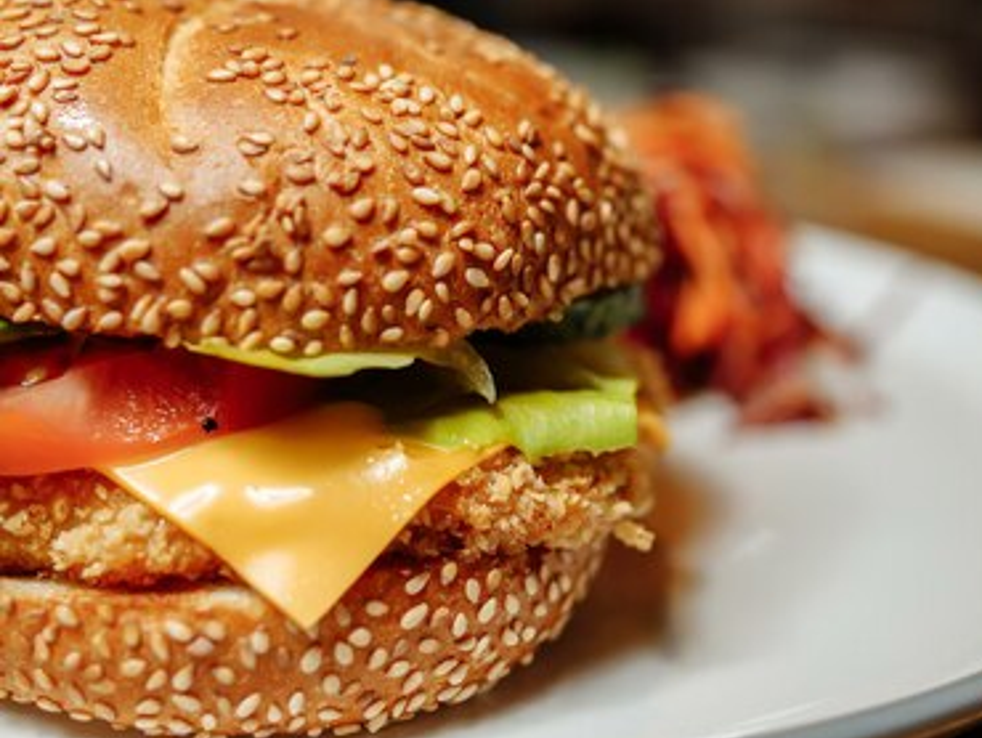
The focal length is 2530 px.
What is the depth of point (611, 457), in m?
0.36
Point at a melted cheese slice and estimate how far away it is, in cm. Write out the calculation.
Location: (301, 497)
Edges: (110, 476), (497, 449)
Apparent span = sqrt((497 - 110)**2 + (476 - 449)**2) = 388 px
Real span ~ 5.0 cm
Depth = focal length * real span / apparent span = 2530 * 5.0 / 388 = 32.6 cm
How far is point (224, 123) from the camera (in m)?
0.34
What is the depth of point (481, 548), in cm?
34.0
